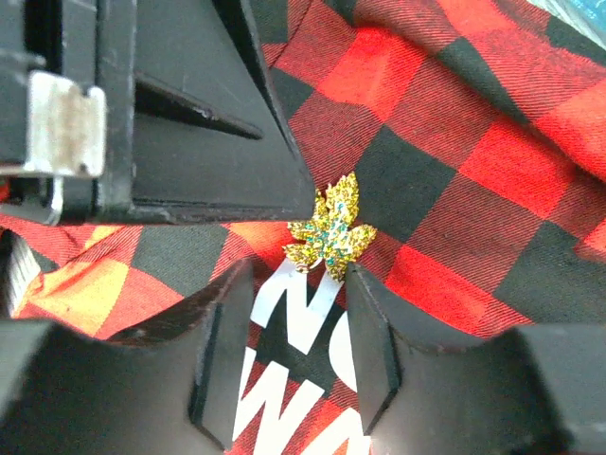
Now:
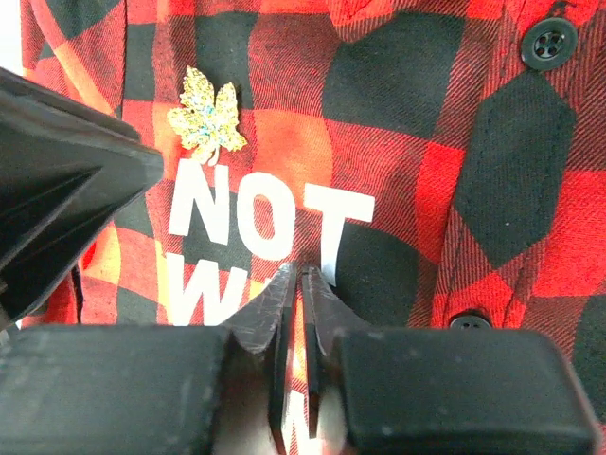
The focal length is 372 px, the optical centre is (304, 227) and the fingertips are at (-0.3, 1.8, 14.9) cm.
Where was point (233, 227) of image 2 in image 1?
[322, 339]
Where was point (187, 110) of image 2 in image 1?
[323, 204]
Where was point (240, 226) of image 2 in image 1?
[332, 344]
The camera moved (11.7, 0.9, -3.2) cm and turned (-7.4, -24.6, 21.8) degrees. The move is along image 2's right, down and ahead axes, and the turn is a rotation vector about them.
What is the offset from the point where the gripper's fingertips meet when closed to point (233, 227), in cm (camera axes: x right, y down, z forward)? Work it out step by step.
Same point in image 1: (322, 339)
Lens distortion: small
With the camera's turn undone = (322, 339) rotated by (7.4, 24.6, -21.8) degrees = (528, 252)
Shift in x = 528 − 233 = 295 px
Pixels from centre = 528 − 304 = 224 px
Depth = (focal length × move right − pixels from centre × move ahead) / shift = (372 × 11.7 − 224 × (-3.2)) / 295 = (4352.4 − (-716.8)) / 295 = 5069.2 / 295 = 17.2 cm
Right of the camera = (x − centre x) × depth / focal length = (233 − 304) × 17.2 / 372 = -3.3 cm
Down from the camera = (y − centre y) × depth / focal length = (227 − 227) × 17.2 / 372 = 0.0 cm
Offset = (right, down, depth) − fingertips = (-3.3, 0.0, 17.2) − (-0.3, 1.8, 14.9) = (-3.0, -1.8, 2.3) cm
Between the fingers? no
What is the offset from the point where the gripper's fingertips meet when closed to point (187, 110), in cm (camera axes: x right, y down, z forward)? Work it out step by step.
Same point in image 1: (323, 204)
Lens distortion: small
With the camera's turn undone = (323, 204) rotated by (7.4, 24.6, -21.8) degrees = (474, 110)
Shift in x = 474 − 187 = 287 px
Pixels from centre = 474 − 304 = 170 px
Depth = (focal length × move right − pixels from centre × move ahead) / shift = (372 × 11.7 − 170 × (-3.2)) / 287 = (4352.4 − (-544)) / 287 = 4896.4 / 287 = 17.1 cm
Right of the camera = (x − centre x) × depth / focal length = (187 − 304) × 17.1 / 372 = -5.4 cm
Down from the camera = (y − centre y) × depth / focal length = (110 − 227) × 17.1 / 372 = -5.4 cm
Offset = (right, down, depth) − fingertips = (-5.4, -5.4, 17.1) − (-0.3, 1.8, 14.9) = (-5.1, -7.2, 2.2) cm
Between the fingers? no
